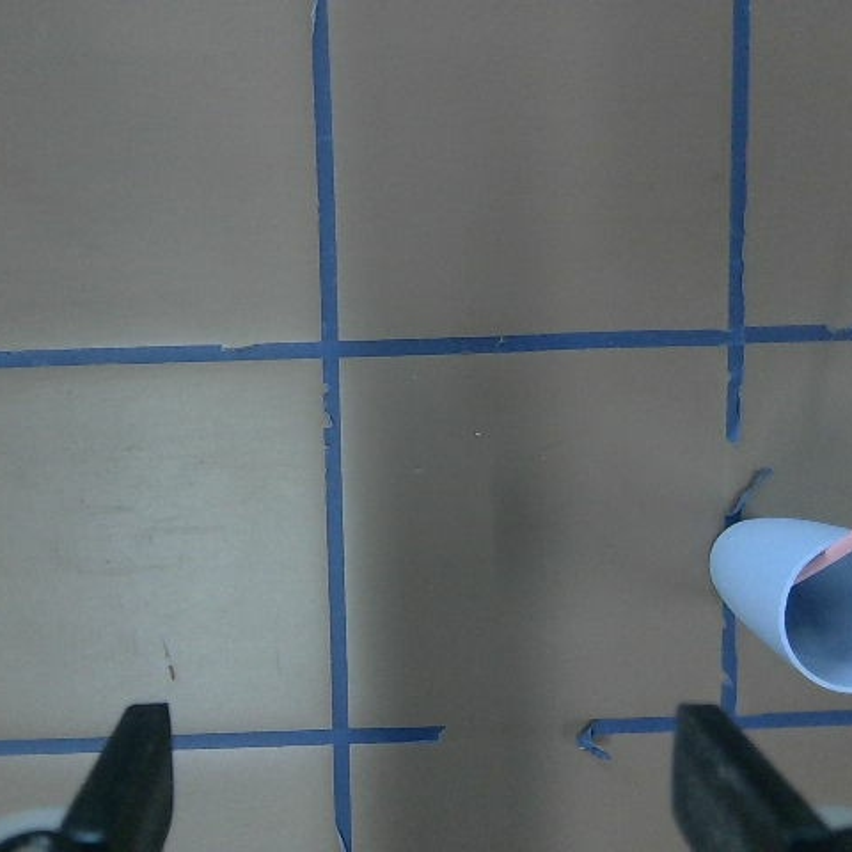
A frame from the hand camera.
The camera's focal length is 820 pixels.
Query: Side offset from my fingertips to the cup near (819, 606) in centimeters? A rough figure will do.
Result: right by 25
Query: Along the approach vector, what's the offset from the TCP to the cup near (819, 606) in centimeters? A rough figure will do.
Result: 30
